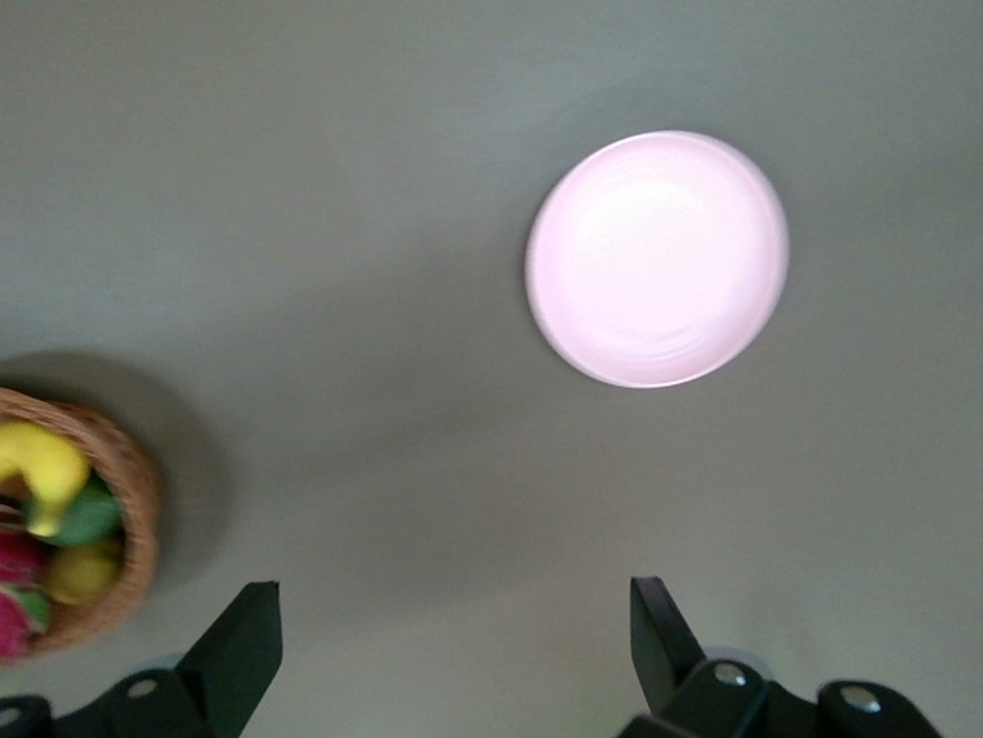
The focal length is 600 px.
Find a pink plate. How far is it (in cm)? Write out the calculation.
Position in the image: (656, 260)
Edge pixels: (527, 259), (787, 259)
Size in the image = 787 - 527 = 260 px
Physical size ≈ 20.4 cm
Distance = focal length · physical size / size in the image = 600 · 20.4 / 260 = 47.1 cm
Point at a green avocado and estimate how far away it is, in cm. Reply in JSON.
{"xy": [94, 515], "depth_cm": 46.3}
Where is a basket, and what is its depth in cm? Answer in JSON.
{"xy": [108, 446], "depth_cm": 46.3}
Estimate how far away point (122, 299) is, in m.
0.489
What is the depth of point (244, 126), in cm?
45.2
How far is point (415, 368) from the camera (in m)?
0.510
